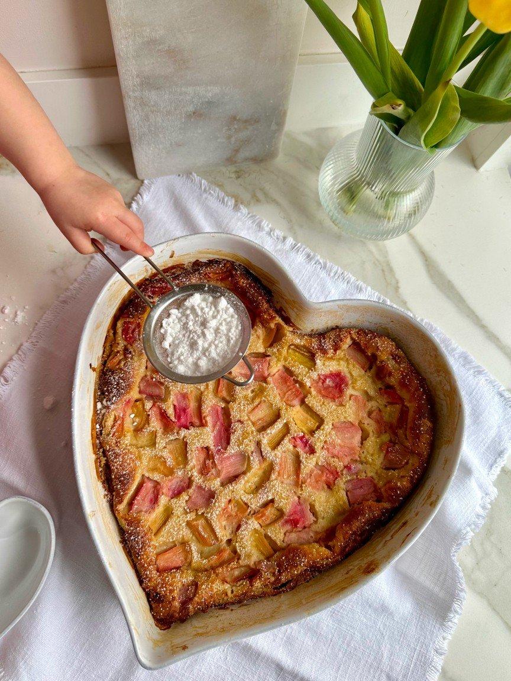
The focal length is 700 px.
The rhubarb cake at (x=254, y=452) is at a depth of 51 centimeters.
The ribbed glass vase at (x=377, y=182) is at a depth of 55 centimeters.
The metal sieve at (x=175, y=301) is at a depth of 51 centimeters.
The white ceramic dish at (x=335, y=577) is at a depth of 49 centimeters.
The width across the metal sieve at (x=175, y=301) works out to 7 centimeters.
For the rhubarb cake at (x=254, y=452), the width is 24 centimeters.
